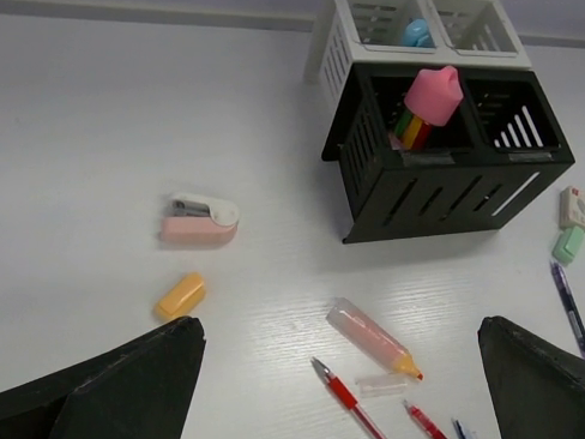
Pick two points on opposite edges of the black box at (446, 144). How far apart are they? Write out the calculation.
Real size ≈ 23.3 cm
Edges: (322, 156), (562, 134)
Size in pixels = sqrt((562 - 322)^2 + (156 - 134)^2) = 241 px
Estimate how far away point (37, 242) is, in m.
0.39
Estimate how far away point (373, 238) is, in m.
0.47
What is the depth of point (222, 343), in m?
0.39
